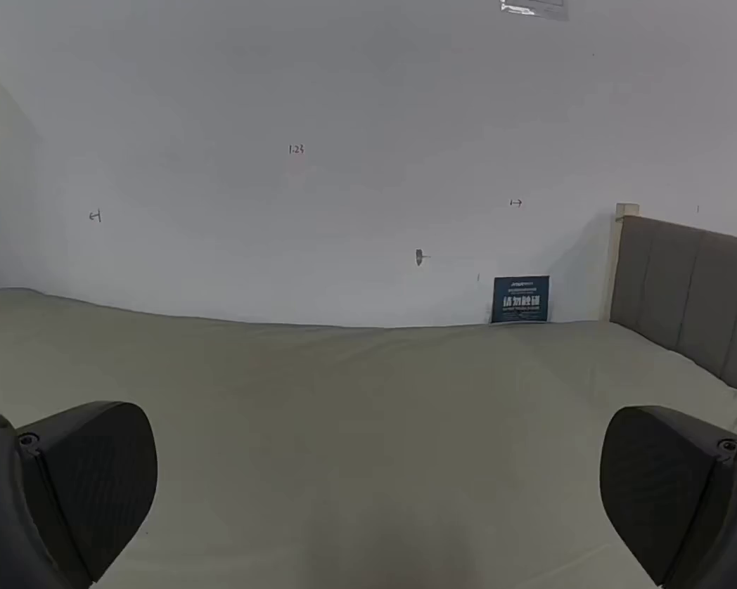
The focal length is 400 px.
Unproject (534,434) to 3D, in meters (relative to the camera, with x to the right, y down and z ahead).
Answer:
(0.259, 0.234, 0.588)

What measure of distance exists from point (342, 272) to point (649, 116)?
3.553 ft

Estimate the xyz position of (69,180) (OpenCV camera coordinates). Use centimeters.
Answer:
(-93.7, -30.2, 98.3)

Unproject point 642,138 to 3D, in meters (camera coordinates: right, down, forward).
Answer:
(0.868, -0.450, 0.992)

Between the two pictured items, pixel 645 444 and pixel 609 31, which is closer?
pixel 645 444

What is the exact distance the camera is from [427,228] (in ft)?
3.470

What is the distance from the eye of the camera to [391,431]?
2.055 ft

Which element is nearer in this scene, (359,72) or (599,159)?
(359,72)

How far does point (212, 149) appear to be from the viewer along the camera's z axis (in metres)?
0.974

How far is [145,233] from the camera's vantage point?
1.039 meters

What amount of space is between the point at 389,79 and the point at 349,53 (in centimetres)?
13.2

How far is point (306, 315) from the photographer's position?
1.116 m

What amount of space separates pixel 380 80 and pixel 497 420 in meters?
0.846

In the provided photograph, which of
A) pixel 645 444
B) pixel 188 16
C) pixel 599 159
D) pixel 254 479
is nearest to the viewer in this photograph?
pixel 645 444

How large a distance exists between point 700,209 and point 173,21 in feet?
5.981

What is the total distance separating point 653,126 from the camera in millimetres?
979

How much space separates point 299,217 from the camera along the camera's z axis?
3.403 feet

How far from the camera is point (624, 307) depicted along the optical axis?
0.968 metres

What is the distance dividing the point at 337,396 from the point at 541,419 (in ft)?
1.175

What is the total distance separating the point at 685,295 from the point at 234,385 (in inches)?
38.09

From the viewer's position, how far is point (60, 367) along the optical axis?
26.69 inches

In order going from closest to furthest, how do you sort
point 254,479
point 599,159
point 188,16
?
point 254,479, point 188,16, point 599,159

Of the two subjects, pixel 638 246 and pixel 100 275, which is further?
pixel 100 275
